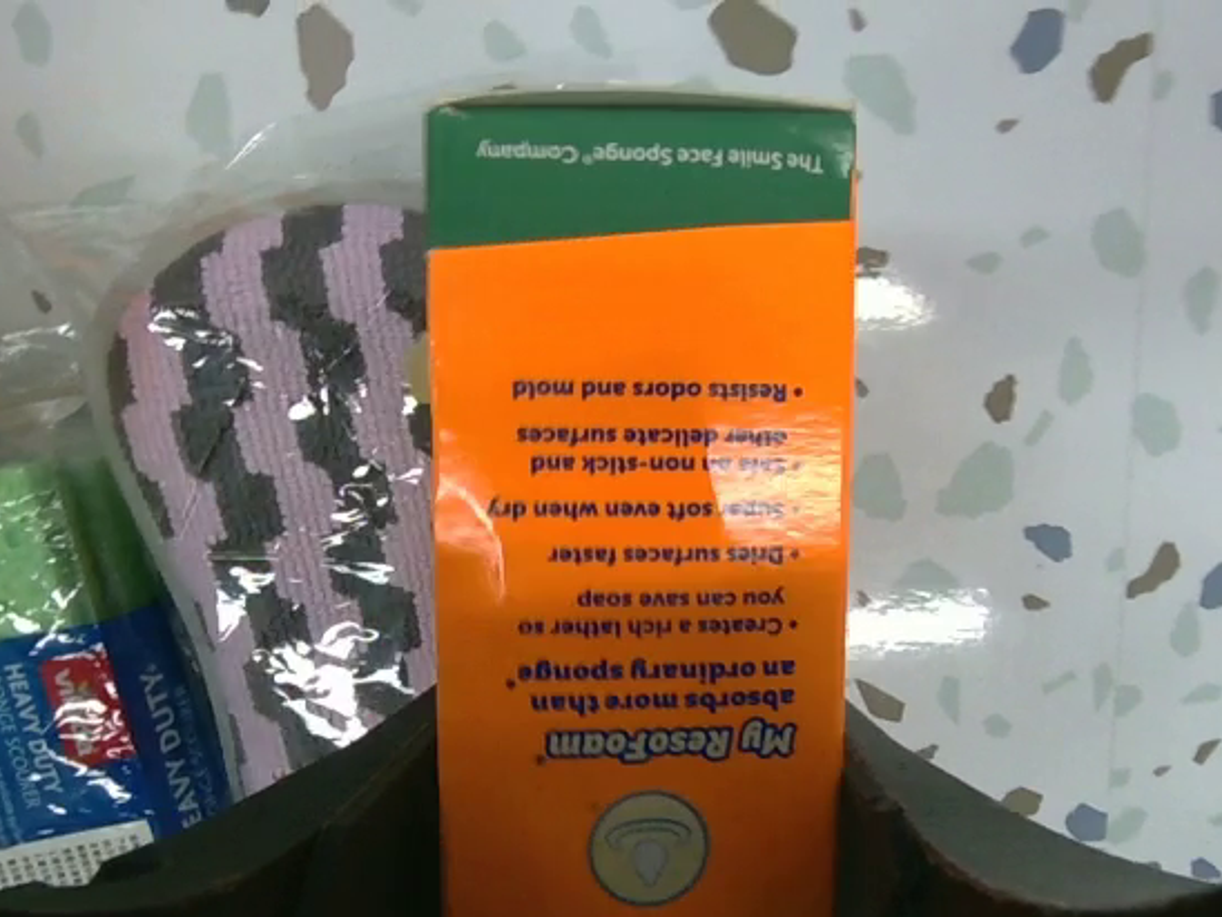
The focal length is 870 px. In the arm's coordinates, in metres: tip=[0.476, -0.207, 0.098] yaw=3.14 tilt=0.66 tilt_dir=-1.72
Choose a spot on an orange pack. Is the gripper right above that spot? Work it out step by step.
Orange pack: at (643, 251)
Spot straight below the gripper: (637, 686)
Error right in the picture ≈ -0.002 m
Error up in the picture ≈ 0.065 m
Picture right, in the arm's axes = (cos(yaw), sin(yaw)) = (cos(3.14), sin(3.14)) = (-1.000, 0.002)
Picture up, in the arm's axes = (-sin(yaw), cos(yaw)) = (-0.002, -1.000)
Move = error right × picture right + error up × picture up = -0.002 × (-1.000, 0.002) + 0.065 × (-0.002, -1.000) = (0.002, -0.065) m
Goal = tip + move = (0.476, -0.207) + (0.002, -0.065) = (0.478, -0.272) m
Distance to move = √(0.002² + (-0.065)²) = 0.065 m
Lined up (within 0.02 m)? 0.065 ≥ 0.02, so no
